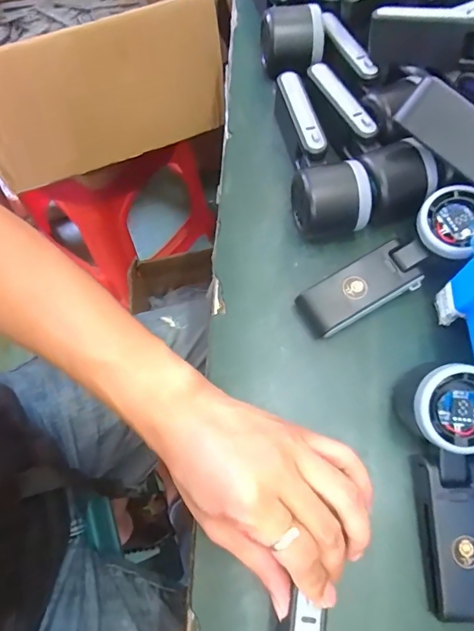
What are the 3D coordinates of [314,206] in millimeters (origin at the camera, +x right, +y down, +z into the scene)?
(63, -88, 362)

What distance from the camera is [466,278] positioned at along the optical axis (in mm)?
319

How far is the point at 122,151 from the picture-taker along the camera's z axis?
627mm

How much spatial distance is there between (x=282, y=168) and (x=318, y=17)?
14.7cm

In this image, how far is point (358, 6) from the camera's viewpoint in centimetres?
42.3

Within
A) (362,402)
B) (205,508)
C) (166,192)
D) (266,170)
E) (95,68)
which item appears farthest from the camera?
(166,192)

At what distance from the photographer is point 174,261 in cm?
95.0

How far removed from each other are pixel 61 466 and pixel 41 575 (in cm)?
9.9

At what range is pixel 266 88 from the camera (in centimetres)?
45.9

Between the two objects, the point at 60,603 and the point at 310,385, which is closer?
the point at 310,385

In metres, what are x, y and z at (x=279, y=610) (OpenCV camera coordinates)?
(0.025, 0.178, 0.270)

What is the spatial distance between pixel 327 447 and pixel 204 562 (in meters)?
0.12

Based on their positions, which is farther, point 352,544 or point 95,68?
point 95,68

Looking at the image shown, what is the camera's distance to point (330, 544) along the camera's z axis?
25.1cm

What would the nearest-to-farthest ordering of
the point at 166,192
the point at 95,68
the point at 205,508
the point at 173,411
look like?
1. the point at 205,508
2. the point at 173,411
3. the point at 95,68
4. the point at 166,192

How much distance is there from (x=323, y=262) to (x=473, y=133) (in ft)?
0.48

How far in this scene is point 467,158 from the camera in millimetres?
343

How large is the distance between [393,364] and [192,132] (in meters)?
0.46

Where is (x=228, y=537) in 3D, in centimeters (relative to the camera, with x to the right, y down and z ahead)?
(-0.5, 13.4, 27.2)

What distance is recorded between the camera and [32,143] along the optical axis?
1.919 ft

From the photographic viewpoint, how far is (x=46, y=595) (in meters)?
0.44

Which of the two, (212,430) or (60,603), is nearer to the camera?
(212,430)

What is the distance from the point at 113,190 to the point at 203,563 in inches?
26.50
